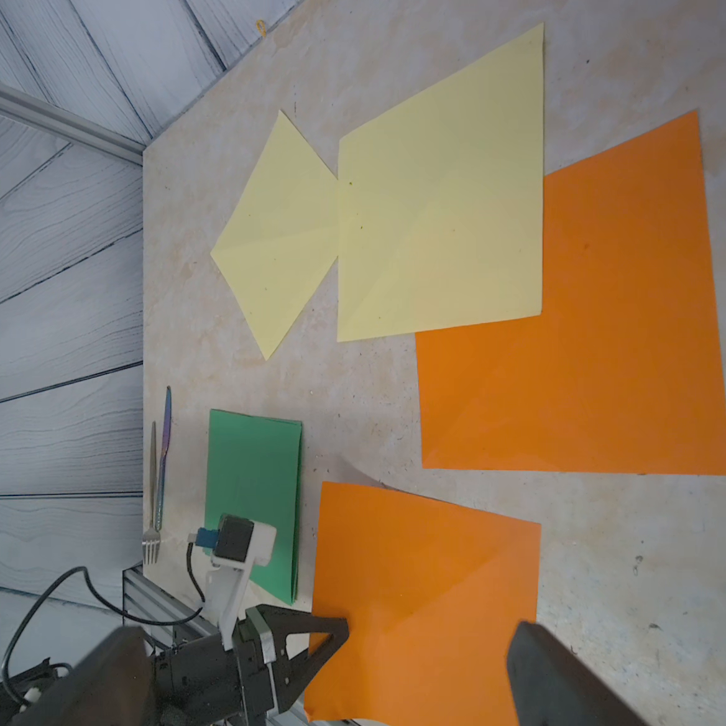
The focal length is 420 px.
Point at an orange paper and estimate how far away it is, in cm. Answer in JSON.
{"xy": [590, 386], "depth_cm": 27.2}
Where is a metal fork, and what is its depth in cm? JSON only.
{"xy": [150, 542], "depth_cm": 69.6}
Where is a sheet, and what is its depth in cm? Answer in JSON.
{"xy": [441, 166], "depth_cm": 34.5}
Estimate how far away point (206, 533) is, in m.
0.342
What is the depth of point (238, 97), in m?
0.542
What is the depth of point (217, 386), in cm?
57.8
